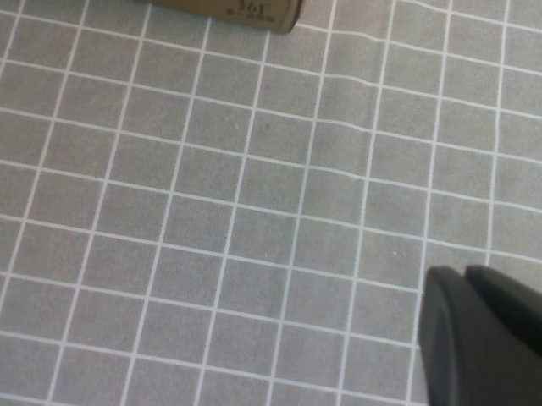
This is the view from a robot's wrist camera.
Please give distance of the spot at pixel (325, 90) from the spot at pixel (85, 143).
A. 364 millimeters B. 1351 millimeters C. 701 millimeters D. 189 millimeters
D. 189 millimeters
Work out how far the spot at pixel (95, 140) is from the camera's viewpoint.
A. 381 millimeters B. 694 millimeters
A. 381 millimeters
Which is nearer in depth, the spot at pixel (502, 281) or the spot at pixel (402, 353)?
A. the spot at pixel (502, 281) B. the spot at pixel (402, 353)
A. the spot at pixel (502, 281)
